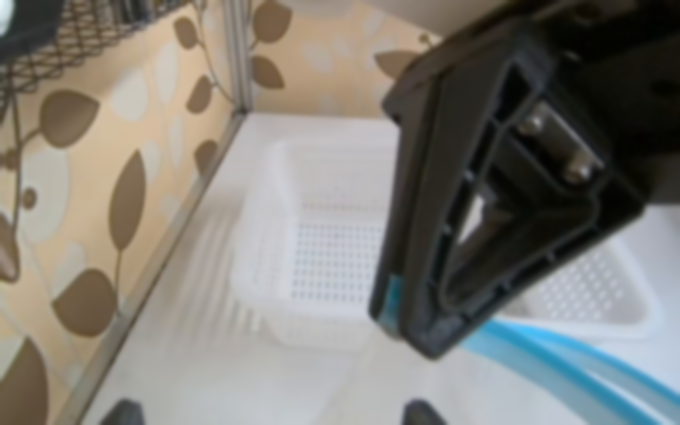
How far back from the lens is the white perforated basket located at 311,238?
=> 21.4 inches
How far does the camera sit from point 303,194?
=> 22.0 inches
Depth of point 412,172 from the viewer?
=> 5.5 inches
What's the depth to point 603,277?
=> 16.4 inches
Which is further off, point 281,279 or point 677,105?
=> Point 281,279
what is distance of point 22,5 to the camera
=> 4.9 inches
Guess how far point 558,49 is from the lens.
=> 5.0 inches
